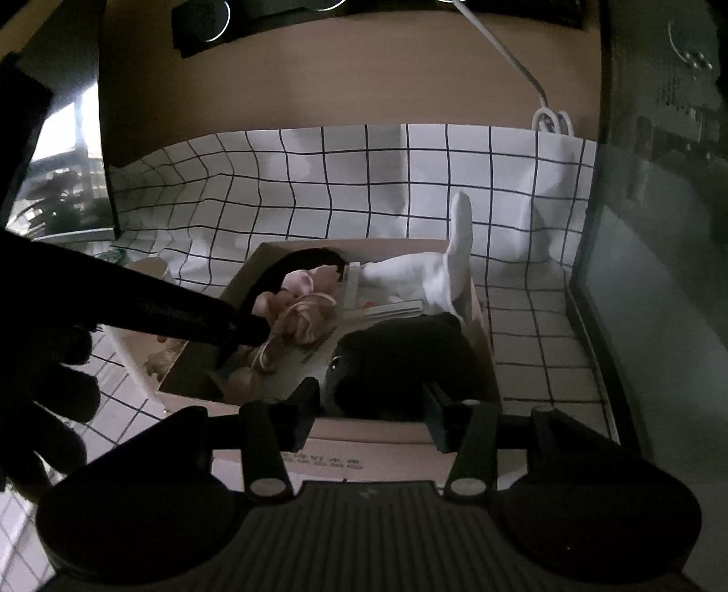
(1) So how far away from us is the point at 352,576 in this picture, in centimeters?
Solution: 3.6 cm
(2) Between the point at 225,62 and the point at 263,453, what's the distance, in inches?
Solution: 17.7 in
